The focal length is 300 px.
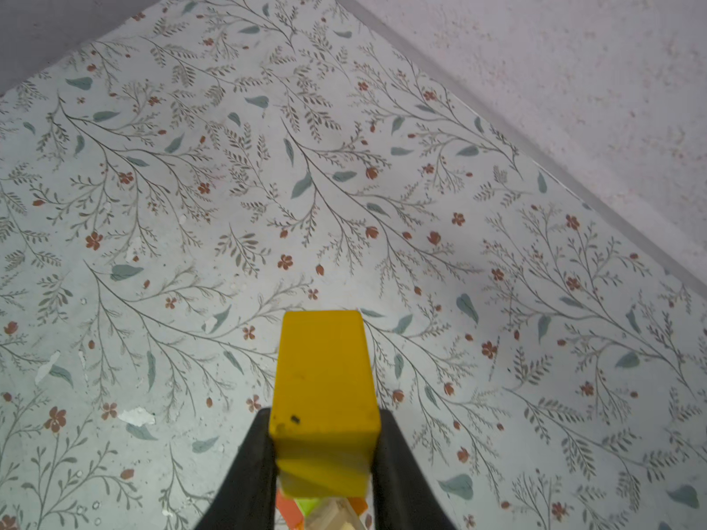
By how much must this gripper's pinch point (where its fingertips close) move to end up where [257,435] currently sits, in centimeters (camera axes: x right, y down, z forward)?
(-1.6, -0.6, -1.7)

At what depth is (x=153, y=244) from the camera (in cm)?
30.4

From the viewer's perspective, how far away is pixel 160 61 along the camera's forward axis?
0.367 m

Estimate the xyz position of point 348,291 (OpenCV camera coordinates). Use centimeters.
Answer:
(-0.7, 2.7, 32.6)

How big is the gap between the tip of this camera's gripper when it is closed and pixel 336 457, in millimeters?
14

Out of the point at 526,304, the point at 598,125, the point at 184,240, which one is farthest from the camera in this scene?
the point at 598,125

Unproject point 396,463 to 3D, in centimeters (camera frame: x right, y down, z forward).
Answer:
(1.0, 4.3, 7.2)

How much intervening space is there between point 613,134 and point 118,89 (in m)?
0.617

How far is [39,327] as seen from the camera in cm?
26.5

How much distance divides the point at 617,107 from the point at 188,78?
0.523 meters

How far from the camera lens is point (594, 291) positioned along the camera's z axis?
1.227 feet

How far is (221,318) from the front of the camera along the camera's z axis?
296mm

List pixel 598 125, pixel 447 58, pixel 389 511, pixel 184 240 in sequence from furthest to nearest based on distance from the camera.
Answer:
pixel 447 58
pixel 598 125
pixel 184 240
pixel 389 511

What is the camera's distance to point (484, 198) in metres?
0.386

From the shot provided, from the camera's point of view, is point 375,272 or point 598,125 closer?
point 375,272

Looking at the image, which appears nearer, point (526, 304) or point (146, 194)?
point (146, 194)

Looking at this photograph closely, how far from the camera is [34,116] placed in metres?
0.319

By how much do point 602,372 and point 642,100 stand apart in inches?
11.02

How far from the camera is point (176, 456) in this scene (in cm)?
25.9

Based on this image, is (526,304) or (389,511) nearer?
(389,511)

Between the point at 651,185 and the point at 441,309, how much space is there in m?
0.308

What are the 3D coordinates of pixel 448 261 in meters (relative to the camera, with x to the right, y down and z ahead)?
(0.107, -0.004, 0.355)

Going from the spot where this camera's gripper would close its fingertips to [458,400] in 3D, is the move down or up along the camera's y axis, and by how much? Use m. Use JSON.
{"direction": "down", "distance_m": 0.080}

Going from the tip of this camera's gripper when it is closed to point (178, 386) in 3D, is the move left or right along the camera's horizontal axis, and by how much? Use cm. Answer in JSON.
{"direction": "left", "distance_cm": 16.0}

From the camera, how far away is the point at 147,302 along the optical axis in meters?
0.288

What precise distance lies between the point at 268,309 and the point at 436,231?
21.2 cm

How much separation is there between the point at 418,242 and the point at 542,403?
19.9 cm
